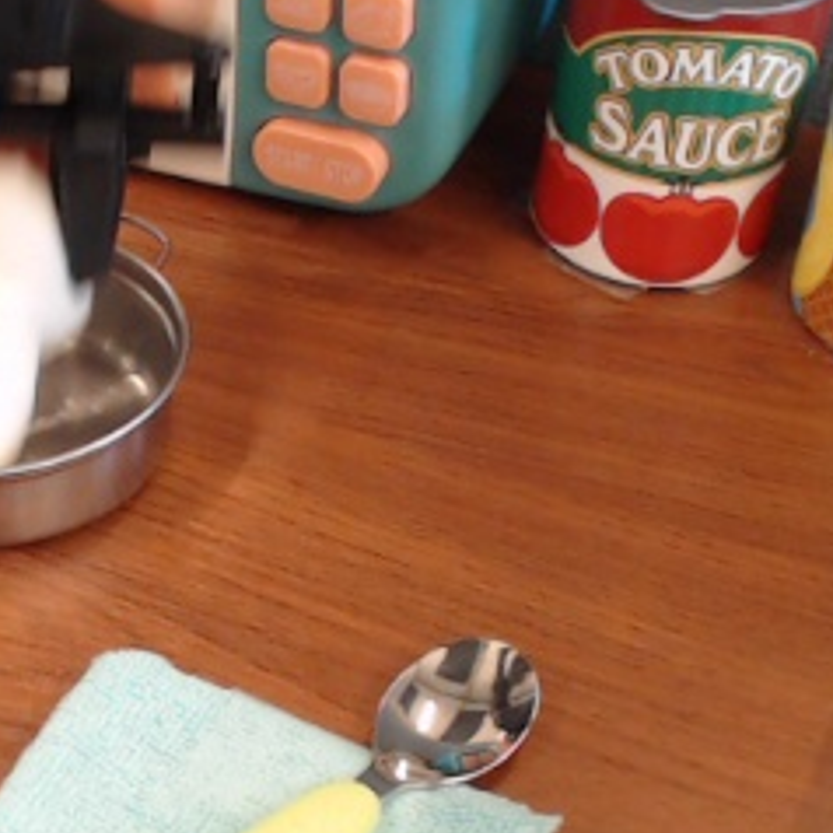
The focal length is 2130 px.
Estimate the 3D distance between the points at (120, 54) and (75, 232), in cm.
4.8
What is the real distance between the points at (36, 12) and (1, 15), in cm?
0.8
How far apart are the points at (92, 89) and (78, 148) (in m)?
0.014
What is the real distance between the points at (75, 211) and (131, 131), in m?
0.024
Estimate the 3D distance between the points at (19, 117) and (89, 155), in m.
0.020
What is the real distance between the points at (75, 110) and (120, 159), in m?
0.016
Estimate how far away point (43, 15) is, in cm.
45.5
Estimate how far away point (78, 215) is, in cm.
49.6
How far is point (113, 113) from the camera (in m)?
0.479
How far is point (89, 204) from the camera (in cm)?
49.3
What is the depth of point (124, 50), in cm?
47.0
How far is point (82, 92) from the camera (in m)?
0.489
